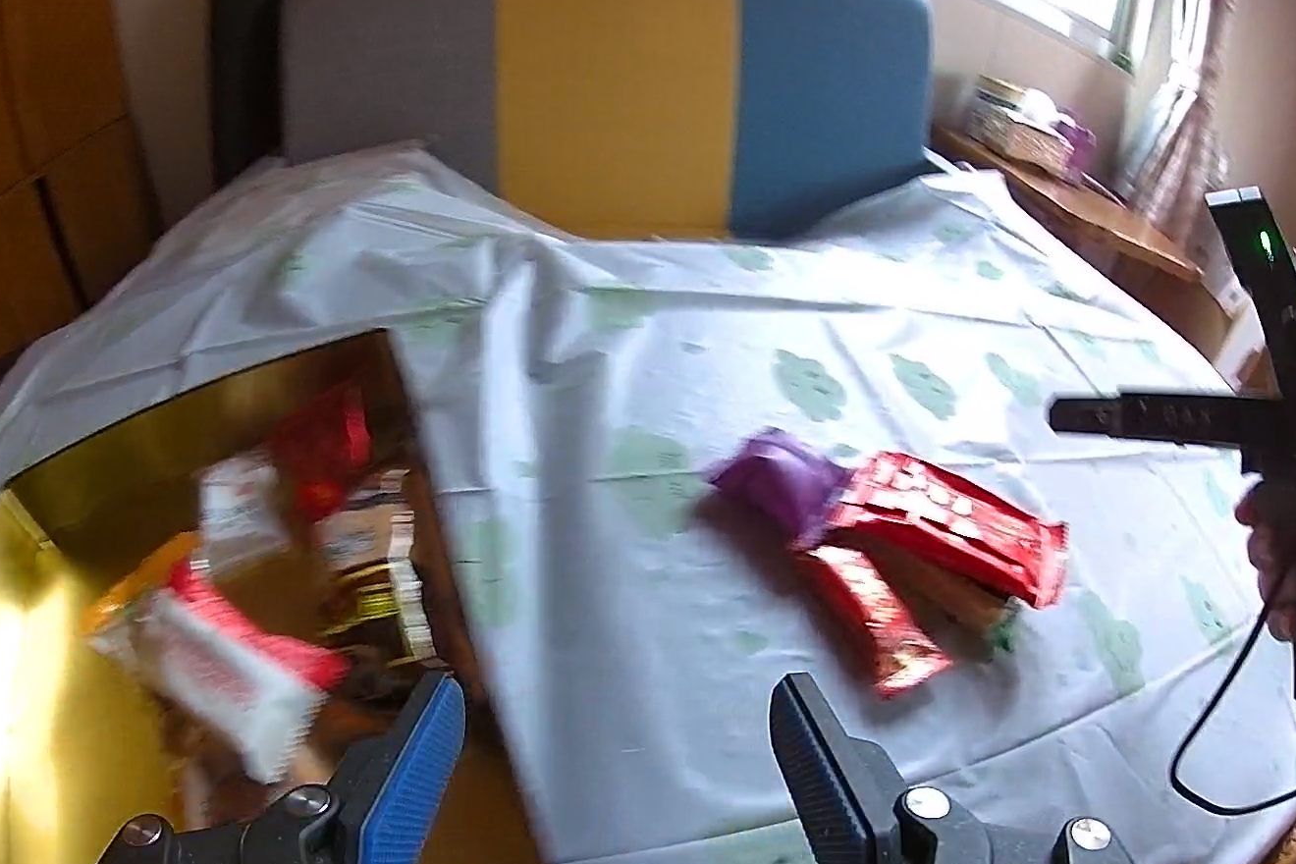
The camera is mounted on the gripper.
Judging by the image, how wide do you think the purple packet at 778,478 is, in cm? Approximately 5.2 cm.
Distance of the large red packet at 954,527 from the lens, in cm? Approximately 23.7 cm.
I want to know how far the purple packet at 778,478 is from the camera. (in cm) Approximately 25.9 cm.
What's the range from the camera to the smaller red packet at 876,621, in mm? Approximately 225 mm.
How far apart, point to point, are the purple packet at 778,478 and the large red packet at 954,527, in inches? Approximately 3.3 in.
